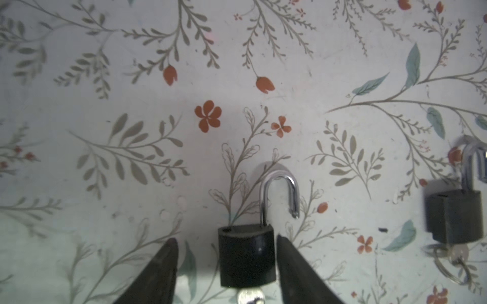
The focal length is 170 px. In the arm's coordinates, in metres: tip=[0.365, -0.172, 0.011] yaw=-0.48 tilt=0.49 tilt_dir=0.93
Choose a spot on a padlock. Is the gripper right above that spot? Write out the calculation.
Padlock: pixel (246, 242)
Spot straight below the gripper: (227, 248)
Error right in the image ≈ 0.008 m
Error up in the image ≈ 0.006 m
Image right, in the arm's axes = (cos(yaw), sin(yaw)) = (cos(-0.48), sin(-0.48)) = (0.887, -0.462)
Image up, in the arm's axes = (-sin(yaw), cos(yaw)) = (0.462, 0.887)
Move = error right × image right + error up × image up = 0.008 × (0.887, -0.462) + 0.006 × (0.462, 0.887) = (0.010, 0.002) m
Goal = tip + move = (0.365, -0.172) + (0.010, 0.002) = (0.375, -0.170) m
Distance to move = √(0.010² + 0.002²) = 0.010 m
Lined up (within 0.02 m)? 0.010 < 0.02, so yes
